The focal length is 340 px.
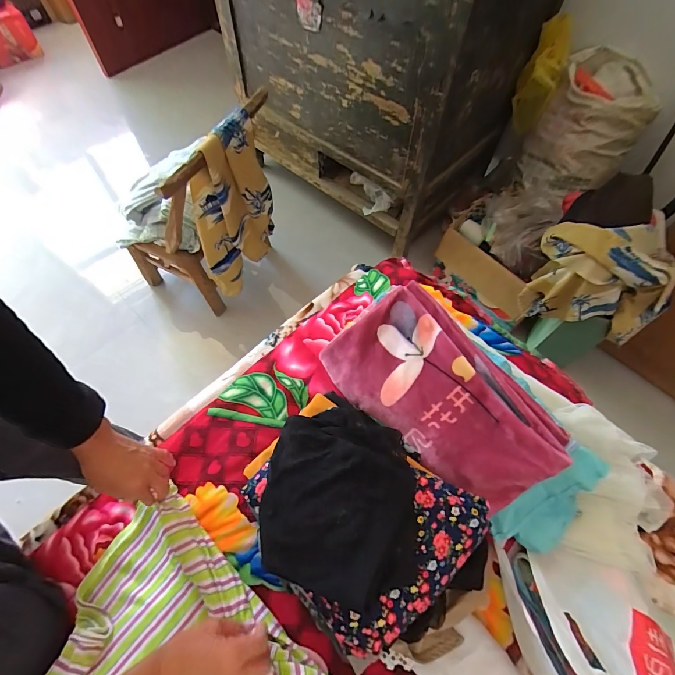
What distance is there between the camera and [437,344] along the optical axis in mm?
515

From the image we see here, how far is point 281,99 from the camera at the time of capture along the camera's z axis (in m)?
1.34

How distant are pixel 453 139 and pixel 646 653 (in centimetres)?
112.9

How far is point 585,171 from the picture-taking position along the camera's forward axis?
1.10m

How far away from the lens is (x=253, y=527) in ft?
1.79

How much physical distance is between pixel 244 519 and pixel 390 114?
109.4cm

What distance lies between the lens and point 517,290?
1.12m

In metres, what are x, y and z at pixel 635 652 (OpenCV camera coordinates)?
(0.360, 0.381, 0.417)

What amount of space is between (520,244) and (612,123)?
15.80 inches

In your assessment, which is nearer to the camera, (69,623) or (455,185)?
(69,623)

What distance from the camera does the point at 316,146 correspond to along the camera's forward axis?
1.31m

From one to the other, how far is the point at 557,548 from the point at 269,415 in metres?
0.48

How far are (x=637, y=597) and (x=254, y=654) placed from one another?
19.30 inches

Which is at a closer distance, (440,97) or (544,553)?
(544,553)

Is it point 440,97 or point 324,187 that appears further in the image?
point 324,187

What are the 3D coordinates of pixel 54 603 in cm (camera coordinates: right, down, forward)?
(-42.9, 40.3, 52.3)

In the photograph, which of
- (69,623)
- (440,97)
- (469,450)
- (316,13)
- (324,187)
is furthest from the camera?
(324,187)

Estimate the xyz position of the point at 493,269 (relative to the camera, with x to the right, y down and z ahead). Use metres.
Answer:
(0.539, -0.234, 1.187)

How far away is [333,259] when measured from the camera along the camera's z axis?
137.3 centimetres

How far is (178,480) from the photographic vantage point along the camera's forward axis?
1.955 ft

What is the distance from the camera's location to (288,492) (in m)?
0.41

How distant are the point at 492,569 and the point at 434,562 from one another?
0.20 m

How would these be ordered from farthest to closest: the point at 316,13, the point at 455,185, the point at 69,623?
the point at 455,185 → the point at 316,13 → the point at 69,623
